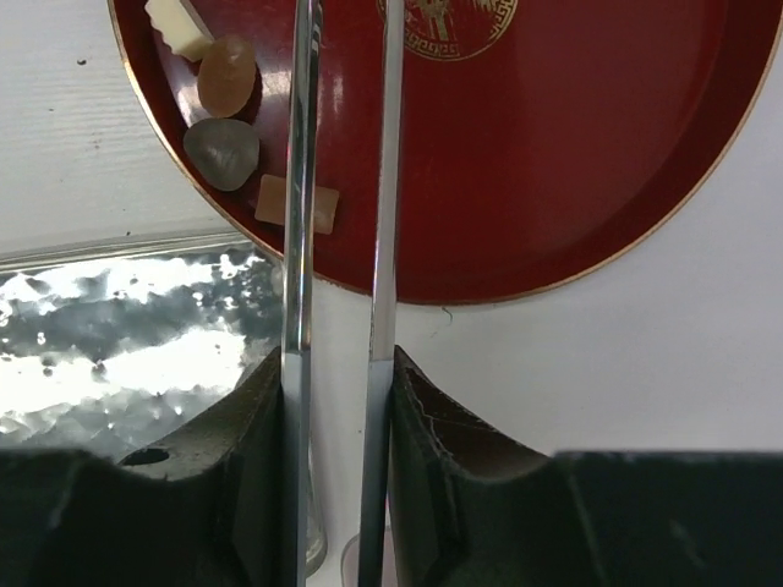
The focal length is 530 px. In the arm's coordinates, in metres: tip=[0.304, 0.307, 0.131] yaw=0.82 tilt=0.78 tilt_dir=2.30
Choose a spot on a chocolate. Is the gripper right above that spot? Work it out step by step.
Chocolate: pixel (228, 64)
Going straight down, the gripper lands at: (319, 301)
Gap right in the picture ≈ -0.040 m
Gap up in the picture ≈ 0.109 m
Picture right, in the arm's axes = (cos(yaw), sin(yaw)) = (cos(0.82), sin(0.82)) = (0.682, 0.731)
Picture up, in the arm's axes = (-sin(yaw), cos(yaw)) = (-0.731, 0.682)
Move = gap right × picture right + gap up × picture up = -0.040 × (0.682, 0.731) + 0.109 × (-0.731, 0.682) = (-0.107, 0.045) m
Target = tip + move = (0.304, 0.307) + (-0.107, 0.045) = (0.197, 0.352) m
Distance to move = √((-0.107)² + 0.045²) = 0.116 m
Lined up (within 0.02 m)? 0.116 ≥ 0.02, so no
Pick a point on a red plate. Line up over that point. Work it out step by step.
Red plate: pixel (580, 98)
Going straight down, the gripper lands at: (319, 301)
Gap right in the picture ≈ 0.129 m
Gap up in the picture ≈ 0.100 m
Picture right, in the arm's axes = (cos(yaw), sin(yaw)) = (cos(0.82), sin(0.82)) = (0.682, 0.731)
Picture up, in the arm's axes = (-sin(yaw), cos(yaw)) = (-0.731, 0.682)
Move = gap right × picture right + gap up × picture up = 0.129 × (0.682, 0.731) + 0.100 × (-0.731, 0.682) = (0.015, 0.162) m
Target = tip + move = (0.304, 0.307) + (0.015, 0.162) = (0.319, 0.469) m
Distance to move = √(0.015² + 0.162²) = 0.163 m
Already lined up (within 0.02 m)? 0.163 ≥ 0.02, so no
